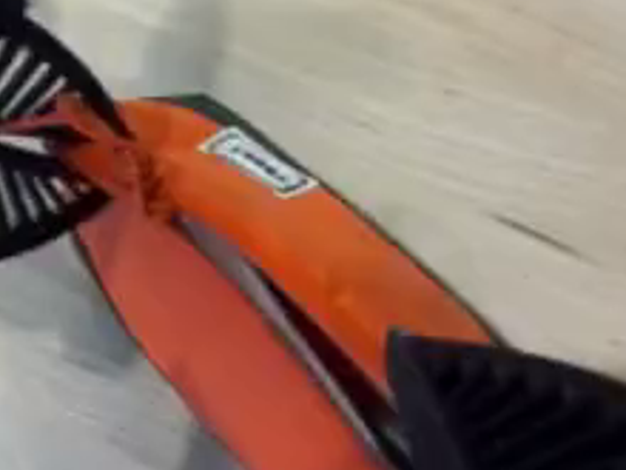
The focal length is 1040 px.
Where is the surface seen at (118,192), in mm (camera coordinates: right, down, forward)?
(-59, -13, 311)

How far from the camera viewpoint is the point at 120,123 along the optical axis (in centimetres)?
31.0

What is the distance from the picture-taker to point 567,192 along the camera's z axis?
37.1 centimetres

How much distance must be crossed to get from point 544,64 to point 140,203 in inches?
6.04

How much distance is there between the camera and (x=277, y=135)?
39.2 centimetres

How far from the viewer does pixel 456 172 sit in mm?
379

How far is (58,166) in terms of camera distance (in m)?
0.30

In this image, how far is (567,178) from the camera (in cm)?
37.2

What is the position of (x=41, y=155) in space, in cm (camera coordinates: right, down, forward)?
(-8.0, -2.4, 29.9)

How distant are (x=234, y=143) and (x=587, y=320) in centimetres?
13.1

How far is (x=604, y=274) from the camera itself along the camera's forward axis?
0.36m

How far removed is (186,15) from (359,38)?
0.07 meters

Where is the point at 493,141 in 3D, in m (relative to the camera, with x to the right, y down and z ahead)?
(0.061, -0.032, 0.379)

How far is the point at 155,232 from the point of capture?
12.80 inches

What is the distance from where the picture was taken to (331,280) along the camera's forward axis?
28.4 centimetres

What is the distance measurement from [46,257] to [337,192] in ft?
0.38
